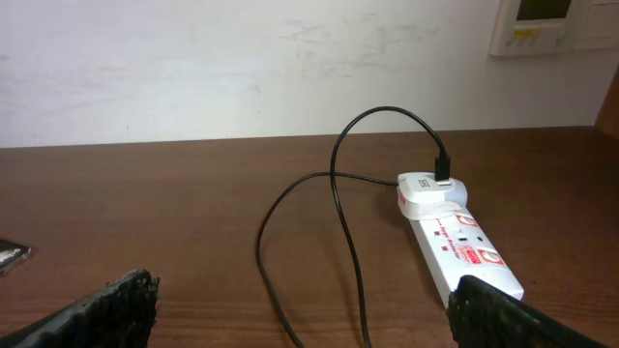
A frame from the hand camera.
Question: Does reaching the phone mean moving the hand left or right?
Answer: The phone? left.

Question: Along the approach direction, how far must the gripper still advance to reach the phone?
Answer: Approx. 21.1 cm.

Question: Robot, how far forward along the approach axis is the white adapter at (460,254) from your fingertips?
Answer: About 16.8 cm.

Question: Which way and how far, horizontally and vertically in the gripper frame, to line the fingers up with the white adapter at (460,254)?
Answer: It's 14.5 cm to the right and 12.3 cm down.

